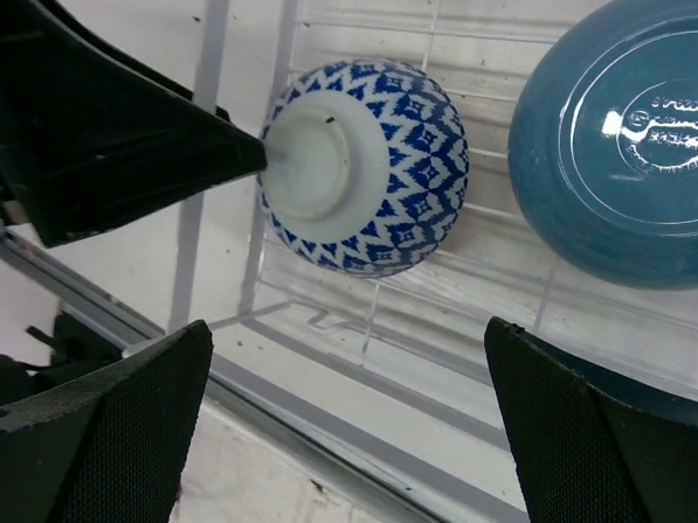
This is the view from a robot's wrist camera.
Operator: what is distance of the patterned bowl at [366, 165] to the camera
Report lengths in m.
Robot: 0.191
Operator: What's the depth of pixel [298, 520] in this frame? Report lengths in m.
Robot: 0.344
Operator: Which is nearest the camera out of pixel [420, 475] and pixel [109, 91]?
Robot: pixel [109, 91]
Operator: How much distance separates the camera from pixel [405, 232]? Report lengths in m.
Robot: 0.204
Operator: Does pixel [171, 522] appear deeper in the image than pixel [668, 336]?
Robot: Yes
